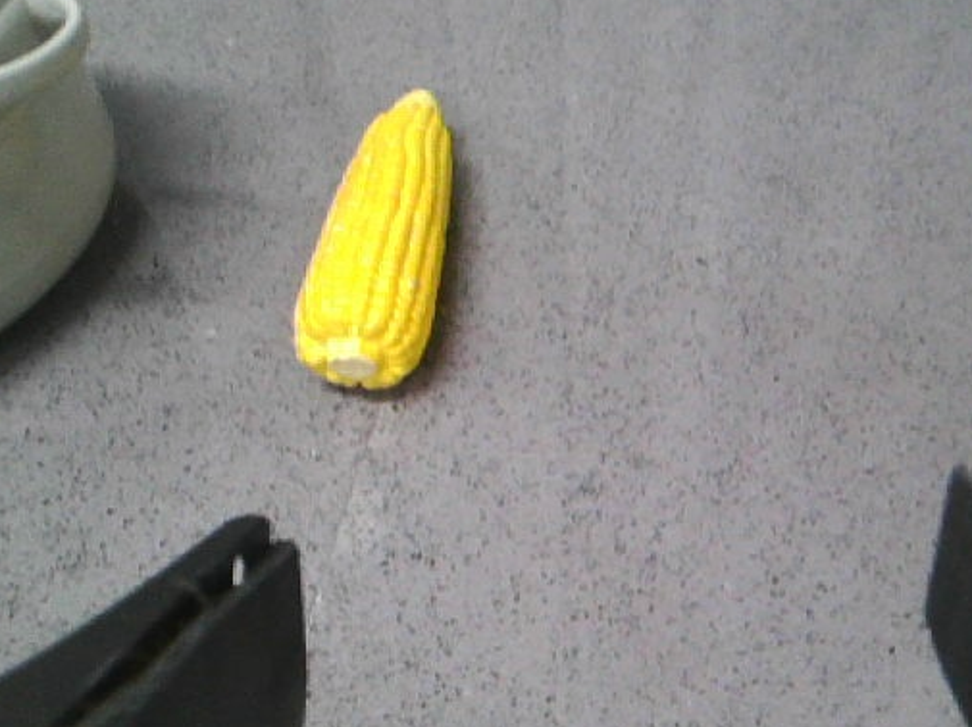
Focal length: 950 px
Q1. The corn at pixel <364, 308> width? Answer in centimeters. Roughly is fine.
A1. The width across the corn at pixel <364, 308> works out to 5cm.

